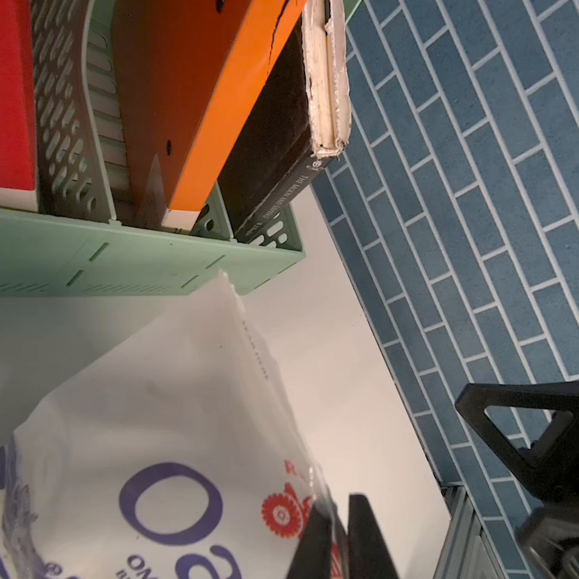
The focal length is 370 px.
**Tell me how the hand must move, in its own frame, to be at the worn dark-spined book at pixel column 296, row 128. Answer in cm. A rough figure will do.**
2 centimetres to the left / 7 centimetres up / 13 centimetres forward

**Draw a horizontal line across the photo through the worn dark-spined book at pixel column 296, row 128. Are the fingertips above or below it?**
Below

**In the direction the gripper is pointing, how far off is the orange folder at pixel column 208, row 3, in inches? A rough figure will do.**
~5 inches

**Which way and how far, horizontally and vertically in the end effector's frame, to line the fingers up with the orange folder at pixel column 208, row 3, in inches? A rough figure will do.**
2 inches to the left / 5 inches up

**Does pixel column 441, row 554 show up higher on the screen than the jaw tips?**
No

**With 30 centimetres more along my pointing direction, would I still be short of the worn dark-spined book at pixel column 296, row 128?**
No

